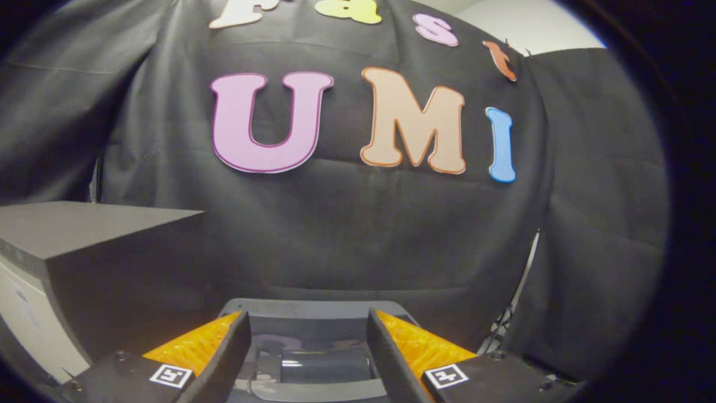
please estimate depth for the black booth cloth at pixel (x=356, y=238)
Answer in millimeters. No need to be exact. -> 620 millimetres
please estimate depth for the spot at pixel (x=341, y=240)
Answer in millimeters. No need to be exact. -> 612 millimetres
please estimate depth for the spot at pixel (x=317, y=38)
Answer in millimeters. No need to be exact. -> 541 millimetres
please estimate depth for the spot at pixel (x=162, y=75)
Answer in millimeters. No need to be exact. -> 435 millimetres
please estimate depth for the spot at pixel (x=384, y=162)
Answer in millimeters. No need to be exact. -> 591 millimetres
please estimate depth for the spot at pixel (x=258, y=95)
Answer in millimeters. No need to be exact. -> 524 millimetres
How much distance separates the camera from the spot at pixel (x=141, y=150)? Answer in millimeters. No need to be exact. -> 440 millimetres
